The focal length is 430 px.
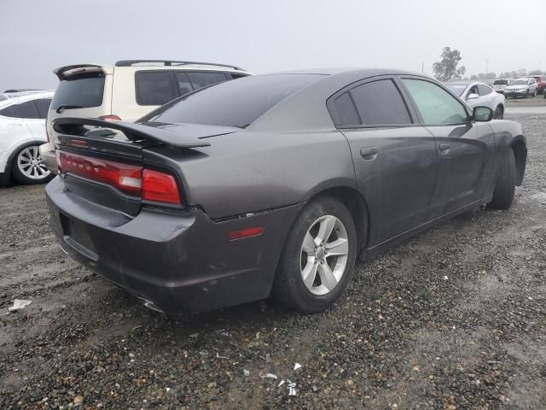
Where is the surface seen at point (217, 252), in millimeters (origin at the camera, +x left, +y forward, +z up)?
(274, 2119, -232)

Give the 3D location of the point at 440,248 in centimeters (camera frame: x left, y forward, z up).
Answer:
(-145, 373, -38)

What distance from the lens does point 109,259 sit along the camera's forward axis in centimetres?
226

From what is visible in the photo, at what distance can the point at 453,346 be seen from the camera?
7.67 feet

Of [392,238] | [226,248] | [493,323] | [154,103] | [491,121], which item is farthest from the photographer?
[154,103]

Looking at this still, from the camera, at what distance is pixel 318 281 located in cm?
274

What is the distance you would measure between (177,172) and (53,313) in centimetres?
152

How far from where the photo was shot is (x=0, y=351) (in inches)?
94.7

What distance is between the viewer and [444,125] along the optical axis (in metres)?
3.64

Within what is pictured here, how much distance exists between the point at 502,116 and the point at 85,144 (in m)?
16.5

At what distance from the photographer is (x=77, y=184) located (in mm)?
2617

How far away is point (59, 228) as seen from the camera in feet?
8.95

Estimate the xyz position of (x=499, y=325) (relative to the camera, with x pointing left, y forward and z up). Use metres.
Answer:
(-1.32, 2.52, -0.70)

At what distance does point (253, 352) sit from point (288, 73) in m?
2.03

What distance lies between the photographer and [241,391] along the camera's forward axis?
204cm

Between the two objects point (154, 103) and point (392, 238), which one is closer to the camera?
point (392, 238)

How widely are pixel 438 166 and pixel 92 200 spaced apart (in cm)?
253

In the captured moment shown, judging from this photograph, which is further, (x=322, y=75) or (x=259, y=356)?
(x=322, y=75)

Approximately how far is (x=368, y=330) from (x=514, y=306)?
101 cm

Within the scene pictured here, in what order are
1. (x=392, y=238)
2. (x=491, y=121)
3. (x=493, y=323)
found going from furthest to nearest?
(x=491, y=121) → (x=392, y=238) → (x=493, y=323)

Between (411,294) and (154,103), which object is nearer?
(411,294)

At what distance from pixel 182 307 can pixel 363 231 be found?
4.48 feet

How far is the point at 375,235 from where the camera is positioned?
302 centimetres
